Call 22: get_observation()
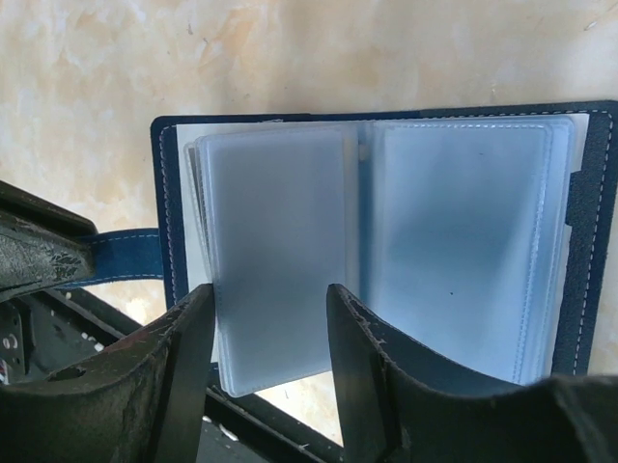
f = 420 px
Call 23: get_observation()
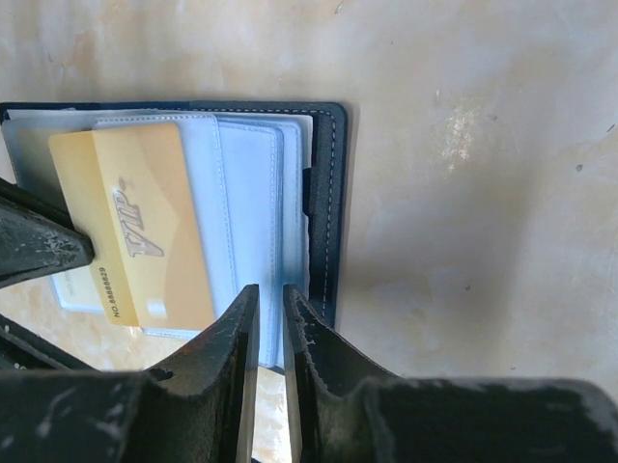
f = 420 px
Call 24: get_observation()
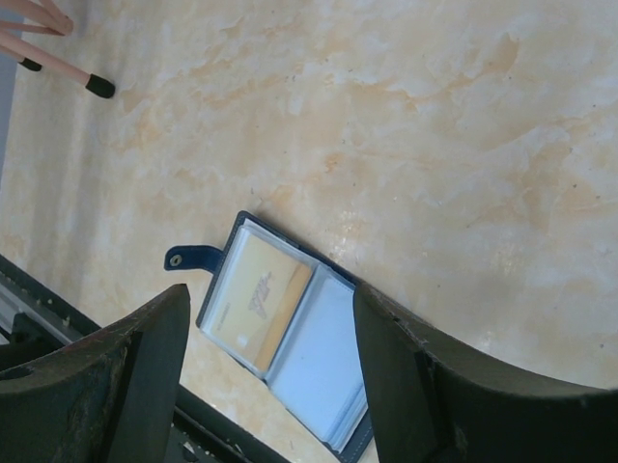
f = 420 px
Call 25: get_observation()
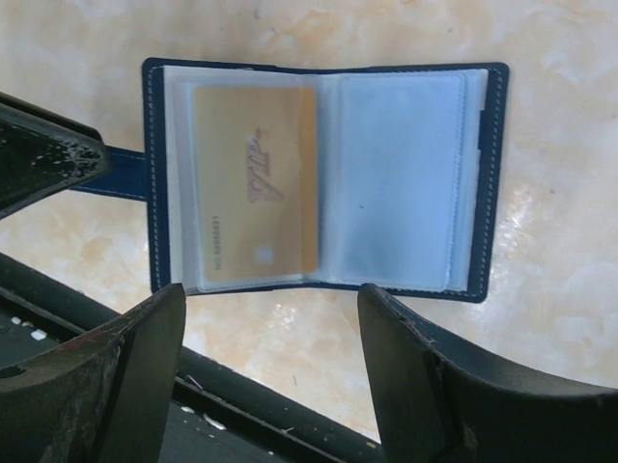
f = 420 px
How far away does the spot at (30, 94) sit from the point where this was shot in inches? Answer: About 8.8 inches
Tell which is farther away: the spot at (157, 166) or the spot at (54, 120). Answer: The spot at (157, 166)
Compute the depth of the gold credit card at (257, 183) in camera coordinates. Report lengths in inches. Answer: About 7.5 inches
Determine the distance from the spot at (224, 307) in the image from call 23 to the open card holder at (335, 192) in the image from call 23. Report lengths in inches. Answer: About 2.6 inches
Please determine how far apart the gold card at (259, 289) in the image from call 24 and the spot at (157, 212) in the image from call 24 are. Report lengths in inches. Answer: About 6.0 inches
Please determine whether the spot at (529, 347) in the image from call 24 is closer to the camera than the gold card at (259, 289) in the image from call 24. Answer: Yes
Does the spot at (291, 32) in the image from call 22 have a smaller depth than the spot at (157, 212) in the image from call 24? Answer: Yes
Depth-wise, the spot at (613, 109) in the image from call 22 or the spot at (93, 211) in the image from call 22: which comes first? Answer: The spot at (613, 109) in the image from call 22
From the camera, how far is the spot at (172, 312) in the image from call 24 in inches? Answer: About 4.7 inches
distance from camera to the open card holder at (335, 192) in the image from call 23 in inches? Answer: About 5.4 inches
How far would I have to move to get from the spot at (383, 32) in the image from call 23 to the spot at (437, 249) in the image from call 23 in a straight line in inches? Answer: About 2.6 inches
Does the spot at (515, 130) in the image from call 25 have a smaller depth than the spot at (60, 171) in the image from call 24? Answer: Yes
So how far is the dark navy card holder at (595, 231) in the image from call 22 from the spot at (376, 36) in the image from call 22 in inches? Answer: About 3.8 inches
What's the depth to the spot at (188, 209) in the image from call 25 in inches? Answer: About 7.1 inches
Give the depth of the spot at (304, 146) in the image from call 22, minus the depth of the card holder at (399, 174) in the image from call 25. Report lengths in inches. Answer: -1.7 inches
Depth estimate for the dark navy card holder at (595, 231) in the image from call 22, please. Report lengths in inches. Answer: About 5.1 inches
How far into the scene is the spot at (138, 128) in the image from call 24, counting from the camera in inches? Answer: About 16.1 inches
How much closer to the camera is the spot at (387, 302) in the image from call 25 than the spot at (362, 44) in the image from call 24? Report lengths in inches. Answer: 6.0 inches
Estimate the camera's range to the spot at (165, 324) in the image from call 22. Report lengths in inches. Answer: About 3.9 inches
